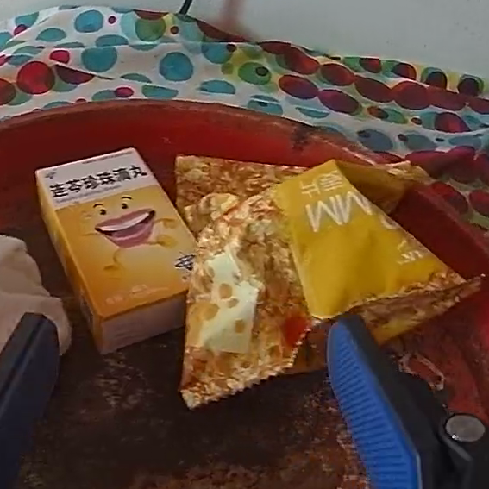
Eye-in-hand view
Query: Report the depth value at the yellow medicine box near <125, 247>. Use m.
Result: About 0.210 m.
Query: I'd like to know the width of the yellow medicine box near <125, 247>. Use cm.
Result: About 5.3 cm across.
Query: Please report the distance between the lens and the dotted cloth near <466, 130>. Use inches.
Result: 13.9 in or so.
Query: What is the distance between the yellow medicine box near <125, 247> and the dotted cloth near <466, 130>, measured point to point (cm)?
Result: About 27.7 cm, straight-line.
